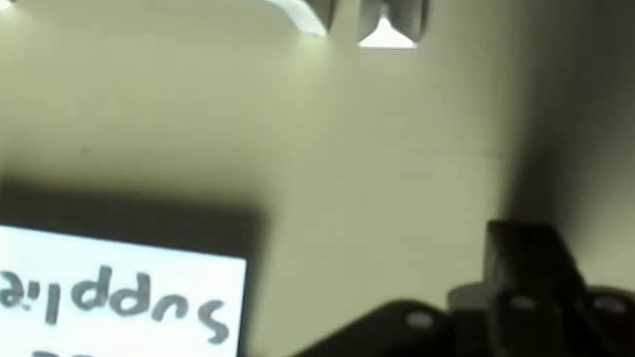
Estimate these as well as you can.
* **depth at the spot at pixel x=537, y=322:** 117 mm.
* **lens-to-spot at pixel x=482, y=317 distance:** 127 mm.
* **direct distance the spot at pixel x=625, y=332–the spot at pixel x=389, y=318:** 38 mm.
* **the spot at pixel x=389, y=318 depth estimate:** 118 mm.
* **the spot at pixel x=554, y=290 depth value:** 130 mm.
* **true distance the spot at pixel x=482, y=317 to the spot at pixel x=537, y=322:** 12 mm.
